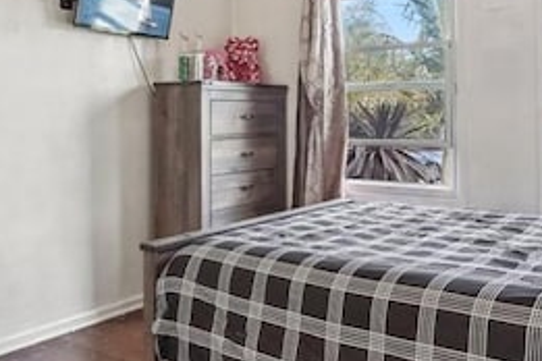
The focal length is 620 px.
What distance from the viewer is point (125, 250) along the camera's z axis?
12.9 feet

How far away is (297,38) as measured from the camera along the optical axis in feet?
13.9

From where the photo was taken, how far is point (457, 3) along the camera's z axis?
3638mm

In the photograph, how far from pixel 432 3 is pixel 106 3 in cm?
203

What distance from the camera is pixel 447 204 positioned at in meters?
3.85

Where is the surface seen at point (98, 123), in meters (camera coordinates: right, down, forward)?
(-1.03, -0.35, 3.68)

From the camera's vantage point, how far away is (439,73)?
3861mm

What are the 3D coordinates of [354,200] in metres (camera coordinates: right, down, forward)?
(0.53, 0.11, 3.95)

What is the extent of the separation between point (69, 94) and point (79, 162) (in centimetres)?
40

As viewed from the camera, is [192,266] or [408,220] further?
[408,220]

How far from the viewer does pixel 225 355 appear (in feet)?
7.87

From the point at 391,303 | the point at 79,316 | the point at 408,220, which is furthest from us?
the point at 79,316

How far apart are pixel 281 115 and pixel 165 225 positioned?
111 centimetres

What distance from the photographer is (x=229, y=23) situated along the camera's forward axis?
15.0 feet

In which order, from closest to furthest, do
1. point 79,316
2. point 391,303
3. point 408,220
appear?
point 391,303, point 408,220, point 79,316

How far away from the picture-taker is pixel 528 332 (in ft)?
5.93

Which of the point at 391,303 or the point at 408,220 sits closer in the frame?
the point at 391,303

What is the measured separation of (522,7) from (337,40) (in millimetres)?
1183

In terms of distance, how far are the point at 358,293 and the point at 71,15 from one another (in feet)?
7.77

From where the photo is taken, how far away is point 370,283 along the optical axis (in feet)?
6.92

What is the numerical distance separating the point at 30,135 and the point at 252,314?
1749 mm

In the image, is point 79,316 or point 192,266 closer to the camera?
point 192,266

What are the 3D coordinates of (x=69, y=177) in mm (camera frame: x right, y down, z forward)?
(-1154, -31, 3551)
